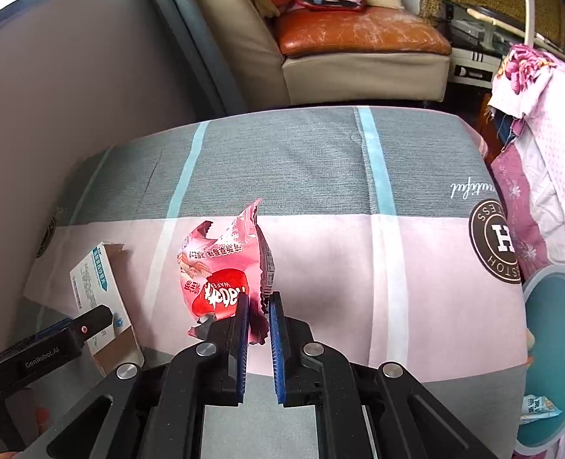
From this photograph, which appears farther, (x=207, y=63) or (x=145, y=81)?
(x=207, y=63)

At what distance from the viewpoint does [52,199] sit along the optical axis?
1.106ft

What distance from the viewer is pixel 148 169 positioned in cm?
30.3

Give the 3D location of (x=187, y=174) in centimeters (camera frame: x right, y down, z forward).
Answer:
(-10.9, -6.4, 27.9)

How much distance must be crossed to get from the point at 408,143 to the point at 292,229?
0.521 feet

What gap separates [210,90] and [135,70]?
0.918 ft

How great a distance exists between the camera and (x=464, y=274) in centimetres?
16.4

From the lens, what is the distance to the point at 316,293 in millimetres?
184

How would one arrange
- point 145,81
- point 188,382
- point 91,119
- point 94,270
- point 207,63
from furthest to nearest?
1. point 207,63
2. point 145,81
3. point 91,119
4. point 94,270
5. point 188,382

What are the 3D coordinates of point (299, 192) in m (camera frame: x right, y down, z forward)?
(0.016, -0.034, 0.234)

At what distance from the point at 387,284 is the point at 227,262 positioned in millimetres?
121

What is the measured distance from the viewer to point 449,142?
23.1 cm

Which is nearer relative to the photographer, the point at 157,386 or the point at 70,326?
the point at 157,386

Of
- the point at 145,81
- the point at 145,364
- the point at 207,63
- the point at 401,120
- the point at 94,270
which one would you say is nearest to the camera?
the point at 145,364

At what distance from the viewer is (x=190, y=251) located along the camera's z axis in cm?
13.0

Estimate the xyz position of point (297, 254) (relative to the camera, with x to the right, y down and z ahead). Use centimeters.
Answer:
(1.2, 2.0, 20.3)

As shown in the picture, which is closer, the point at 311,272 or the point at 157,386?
the point at 157,386

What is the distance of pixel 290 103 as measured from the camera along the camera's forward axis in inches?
35.18

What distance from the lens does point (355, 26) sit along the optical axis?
654 mm

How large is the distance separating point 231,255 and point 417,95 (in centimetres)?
103.8

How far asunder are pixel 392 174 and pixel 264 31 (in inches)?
29.19

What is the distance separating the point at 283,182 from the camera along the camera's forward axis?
0.800 ft

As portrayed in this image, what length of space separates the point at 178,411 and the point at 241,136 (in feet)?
0.953
